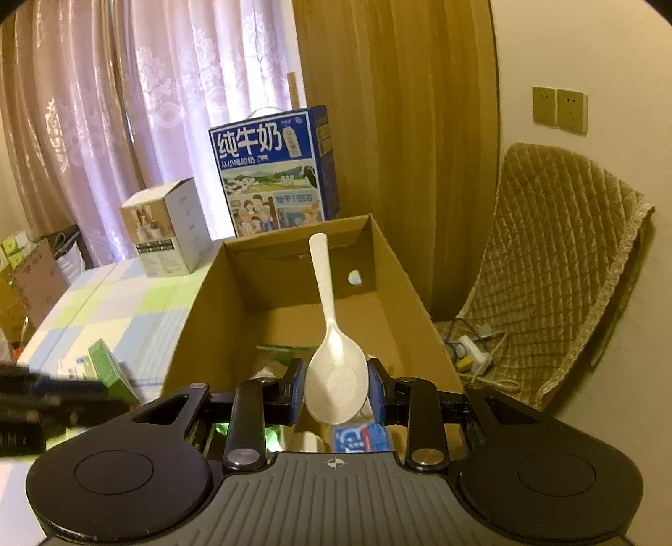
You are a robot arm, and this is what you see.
Distance of the surface at column 187, row 164 from the lens? Roughly 137.2 centimeters
Quick one: how much further out is the surface at column 115, row 190 than the surface at column 312, row 22? Roughly 79.0 centimeters
How far is the surface at column 256, row 289 located from the surface at column 499, row 201? Roughly 60.9 centimeters
Depth to the surface at column 499, row 201, please. Roughly 68.4 centimeters
